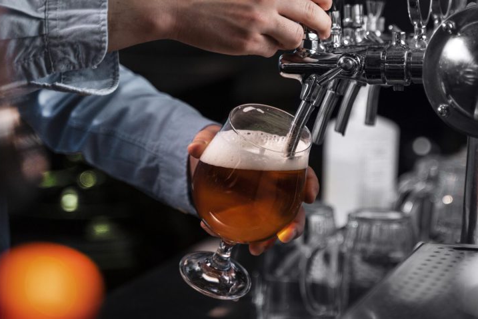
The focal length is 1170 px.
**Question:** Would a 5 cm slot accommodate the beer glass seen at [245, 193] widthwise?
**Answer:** nope

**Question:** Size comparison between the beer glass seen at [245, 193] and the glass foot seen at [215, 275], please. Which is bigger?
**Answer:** the beer glass

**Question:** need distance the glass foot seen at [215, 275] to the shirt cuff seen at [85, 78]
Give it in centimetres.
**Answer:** about 22.6 cm

